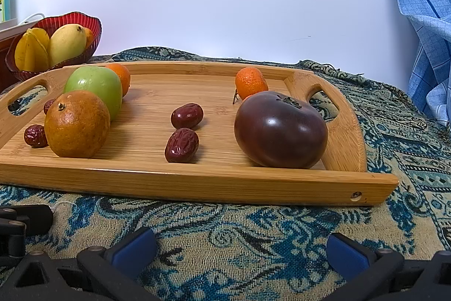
Width of the dark purple tomato @ column 280, row 129 please. Round it. Reply in plain English.
The estimated width of the dark purple tomato @ column 280, row 129 is 0.06 m.
Say how far the mango @ column 68, row 42 is from the patterned cloth @ column 449, row 190. Round it. Reply in plain English.
The patterned cloth @ column 449, row 190 lies at a distance from the mango @ column 68, row 42 of about 0.60 m.
What distance separates the bamboo tray @ column 171, row 179 from the starfruit @ column 33, row 49? Round it. Reply in plain English.
The direct distance between the bamboo tray @ column 171, row 179 and the starfruit @ column 33, row 49 works out to 0.44 m.
